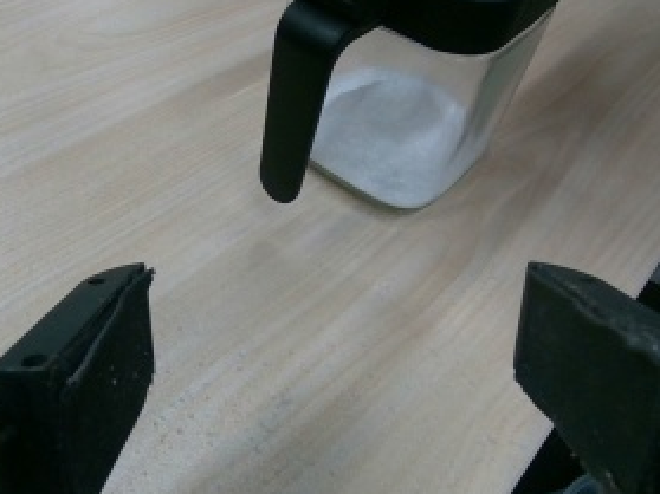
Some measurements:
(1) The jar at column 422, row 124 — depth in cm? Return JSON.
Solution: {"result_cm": 17.4}
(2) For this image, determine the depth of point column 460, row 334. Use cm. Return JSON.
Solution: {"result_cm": 16.6}
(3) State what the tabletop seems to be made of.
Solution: It seems to be made of light-coloured wood or a wood-look laminate.
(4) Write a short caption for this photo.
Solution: Robot gripper approaching a clear container
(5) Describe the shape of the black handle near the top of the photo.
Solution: It is a long, narrow bar that bends down from the top and ends in a rounded tip.
